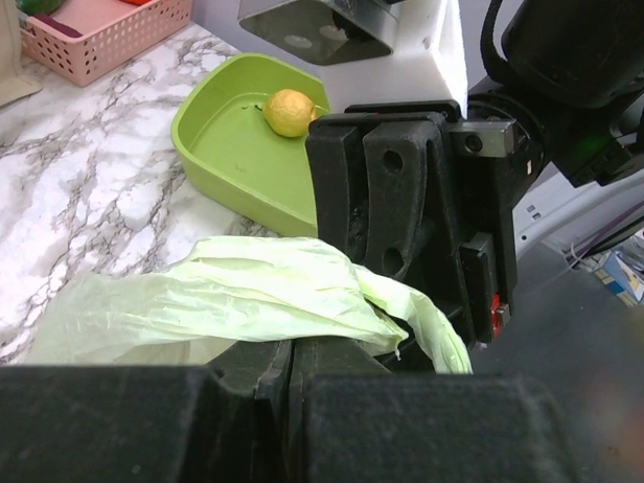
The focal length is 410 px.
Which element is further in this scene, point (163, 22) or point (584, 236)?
point (584, 236)

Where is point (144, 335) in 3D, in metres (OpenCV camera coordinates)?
(-0.044, 0.023, 0.101)

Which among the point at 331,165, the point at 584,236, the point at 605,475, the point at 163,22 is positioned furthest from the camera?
the point at 584,236

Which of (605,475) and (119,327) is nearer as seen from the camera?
(119,327)

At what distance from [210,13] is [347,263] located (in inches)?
31.84

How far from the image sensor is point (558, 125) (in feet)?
0.641

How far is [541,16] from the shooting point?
15.9cm

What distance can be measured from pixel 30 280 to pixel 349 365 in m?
0.476

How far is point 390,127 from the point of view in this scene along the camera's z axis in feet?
0.448

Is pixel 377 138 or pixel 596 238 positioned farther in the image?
pixel 596 238

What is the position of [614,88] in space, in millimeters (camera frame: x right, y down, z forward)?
(117, -61, 163)

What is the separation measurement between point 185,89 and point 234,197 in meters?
0.263

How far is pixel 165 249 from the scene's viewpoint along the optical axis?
507 millimetres

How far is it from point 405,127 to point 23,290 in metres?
0.459

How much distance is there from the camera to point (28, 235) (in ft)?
1.502

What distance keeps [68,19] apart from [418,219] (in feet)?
2.505

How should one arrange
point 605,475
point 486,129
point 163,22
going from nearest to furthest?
point 486,129, point 605,475, point 163,22

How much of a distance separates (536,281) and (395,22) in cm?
68.6

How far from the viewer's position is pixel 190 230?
53.2cm

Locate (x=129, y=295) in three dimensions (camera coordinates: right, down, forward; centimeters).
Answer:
(-5.4, 1.5, 11.4)

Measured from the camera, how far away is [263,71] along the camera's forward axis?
2.184ft

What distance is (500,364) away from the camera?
23.07 inches

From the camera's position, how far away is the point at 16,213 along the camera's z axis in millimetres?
467
